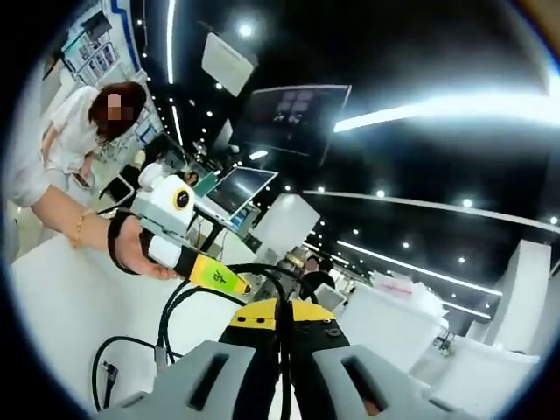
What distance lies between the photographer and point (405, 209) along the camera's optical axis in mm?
3201

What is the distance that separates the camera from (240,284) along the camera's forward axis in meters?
0.142

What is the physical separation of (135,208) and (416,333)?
2.432 ft

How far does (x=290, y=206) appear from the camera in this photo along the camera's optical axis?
5.254 metres

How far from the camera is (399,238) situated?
157.85 inches

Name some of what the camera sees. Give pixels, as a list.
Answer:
- white desktop (52, 324)
- cable (189, 292)

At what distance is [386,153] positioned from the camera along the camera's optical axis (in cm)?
250.9

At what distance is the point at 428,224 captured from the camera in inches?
116.38

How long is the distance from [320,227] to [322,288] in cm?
411.5

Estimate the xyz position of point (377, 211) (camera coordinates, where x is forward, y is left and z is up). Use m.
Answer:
(3.892, -1.992, -0.026)

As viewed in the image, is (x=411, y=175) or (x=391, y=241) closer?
(x=411, y=175)

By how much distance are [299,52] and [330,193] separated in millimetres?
3243

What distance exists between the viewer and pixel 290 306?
0.327 ft

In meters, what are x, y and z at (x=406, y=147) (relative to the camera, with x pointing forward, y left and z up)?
(2.155, -1.658, 0.895)

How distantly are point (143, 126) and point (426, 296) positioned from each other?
7.370 metres

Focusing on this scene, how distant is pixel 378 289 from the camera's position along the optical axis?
67.0 centimetres

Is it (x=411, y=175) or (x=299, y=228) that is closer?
(x=411, y=175)

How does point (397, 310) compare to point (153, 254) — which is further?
point (397, 310)
